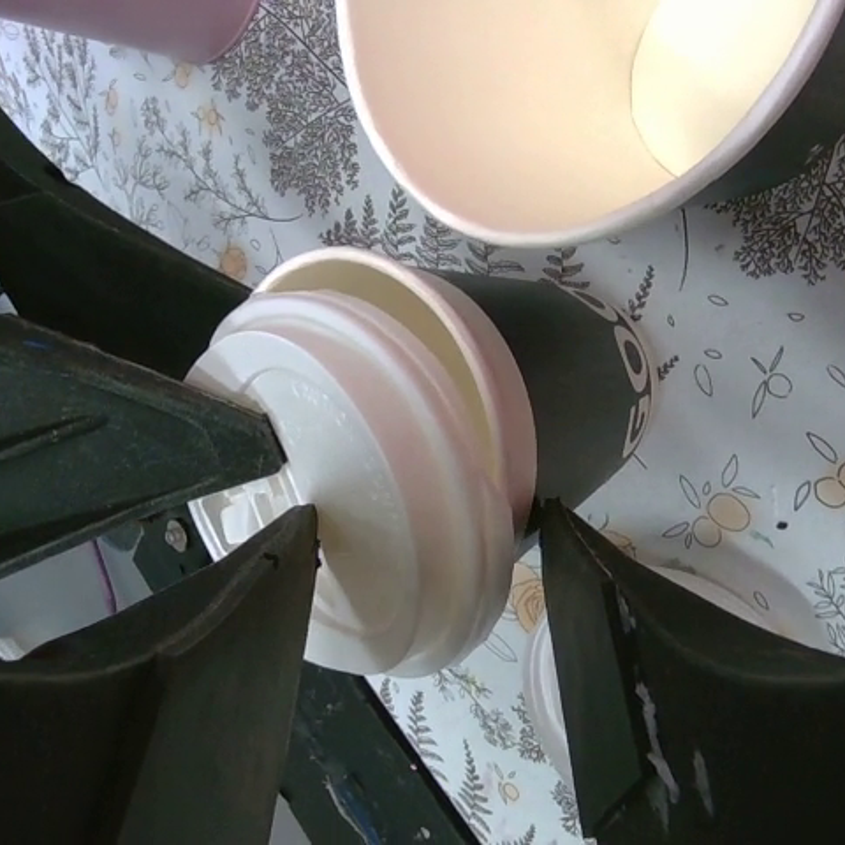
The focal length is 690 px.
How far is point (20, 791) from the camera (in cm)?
4.8
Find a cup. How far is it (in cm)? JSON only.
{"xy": [537, 122], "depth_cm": 15.8}
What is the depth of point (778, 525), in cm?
20.1
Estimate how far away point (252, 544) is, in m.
0.116
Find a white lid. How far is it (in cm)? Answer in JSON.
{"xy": [412, 527], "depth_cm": 12.5}
